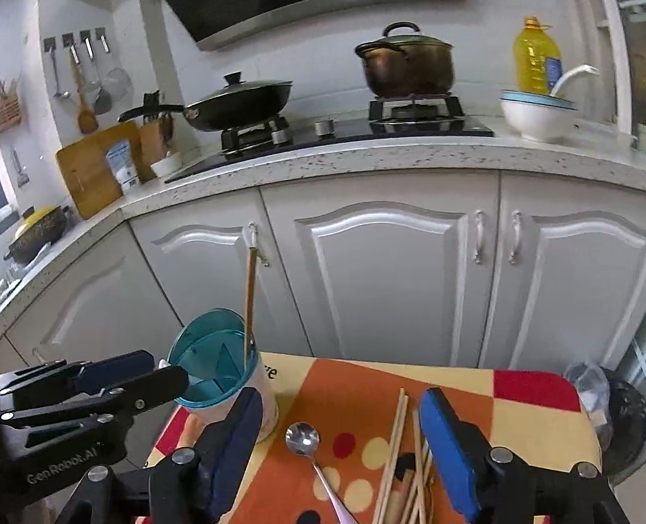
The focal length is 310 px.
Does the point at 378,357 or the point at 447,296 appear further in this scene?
the point at 378,357

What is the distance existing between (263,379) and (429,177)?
408 mm

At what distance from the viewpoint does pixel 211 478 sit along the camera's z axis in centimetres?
6.4

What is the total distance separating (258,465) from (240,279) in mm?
498

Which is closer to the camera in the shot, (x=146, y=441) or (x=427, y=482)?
(x=427, y=482)

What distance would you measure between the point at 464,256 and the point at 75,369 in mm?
596

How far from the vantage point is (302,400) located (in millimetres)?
396

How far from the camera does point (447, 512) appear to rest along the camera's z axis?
0.726 feet

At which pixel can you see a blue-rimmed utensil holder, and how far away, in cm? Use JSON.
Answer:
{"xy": [220, 361], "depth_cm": 35.6}

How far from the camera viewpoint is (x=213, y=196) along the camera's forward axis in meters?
0.640

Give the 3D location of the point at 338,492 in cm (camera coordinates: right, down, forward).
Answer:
(1.5, 25.0, 27.1)

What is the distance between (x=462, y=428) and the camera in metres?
0.081

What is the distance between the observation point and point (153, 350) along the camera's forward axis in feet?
2.724

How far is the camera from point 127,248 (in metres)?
0.759

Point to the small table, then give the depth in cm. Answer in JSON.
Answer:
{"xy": [525, 426], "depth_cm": 27.6}

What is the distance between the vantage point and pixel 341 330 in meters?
0.758

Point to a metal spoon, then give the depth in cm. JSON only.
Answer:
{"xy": [321, 472], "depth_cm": 29.5}

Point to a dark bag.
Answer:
(621, 421)

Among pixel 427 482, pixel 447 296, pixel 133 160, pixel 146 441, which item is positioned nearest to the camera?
pixel 427 482

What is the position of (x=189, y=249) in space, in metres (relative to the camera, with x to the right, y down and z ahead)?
(-0.340, -0.042, 0.750)

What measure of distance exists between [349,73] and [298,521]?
1150 mm
